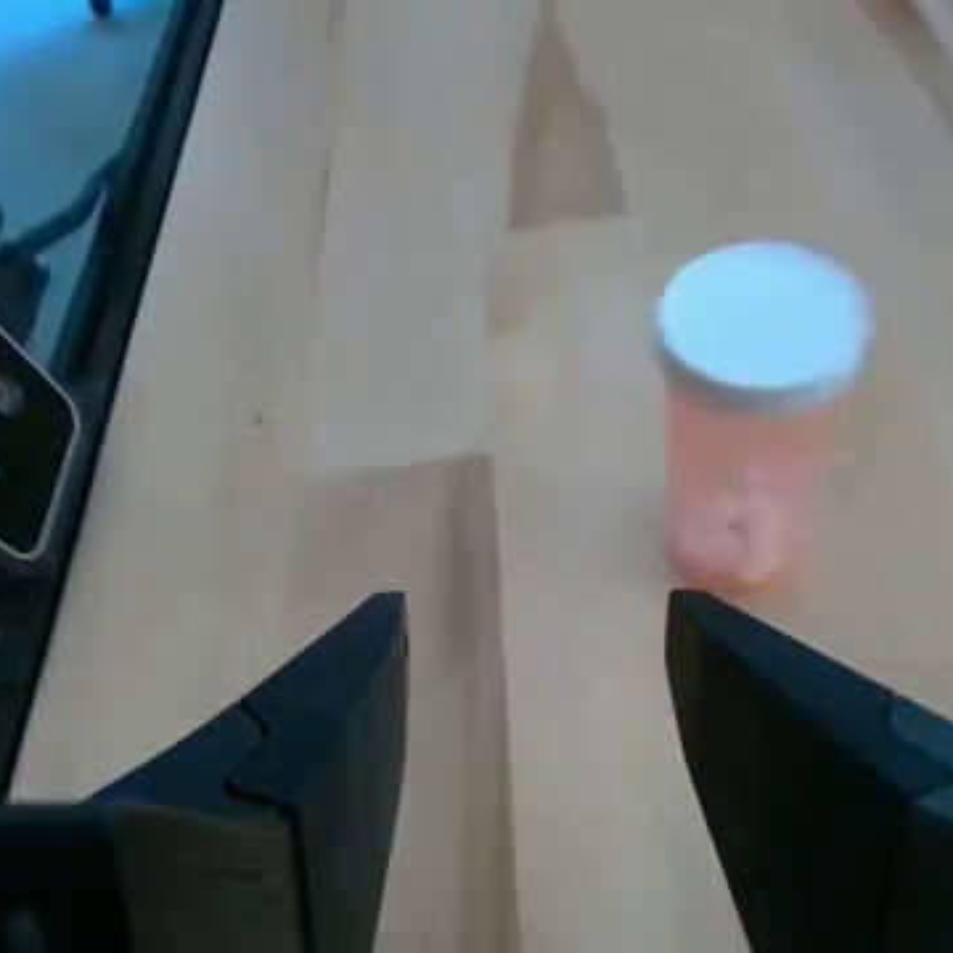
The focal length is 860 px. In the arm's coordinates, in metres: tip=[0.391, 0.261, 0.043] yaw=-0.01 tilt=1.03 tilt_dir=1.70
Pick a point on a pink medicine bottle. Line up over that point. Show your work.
Pink medicine bottle: at (761, 303)
Where the gripper would land: (593, 749)
Offset right in the image ~ 0.033 m
Offset up in the image ~ 0.036 m
Image right, in the arm's axes = (cos(yaw), sin(yaw)) = (cos(-0.01), sin(-0.01)) = (1.000, -0.010)
Image up, in the arm's axes = (-sin(yaw), cos(yaw)) = (0.010, 1.000)
Move = offset right * image right + offset up * image up = 0.033 * (1.000, -0.010) + 0.036 * (0.010, 1.000) = (0.033, 0.036) m
Goal = tip + move = (0.391, 0.261) + (0.033, 0.036) = (0.424, 0.297) m
Length of the move = sqrt(0.033**2 + 0.036**2) = 0.049 m
Lined up before moving (within 0.02 m)? 0.049 >= 0.02, so no
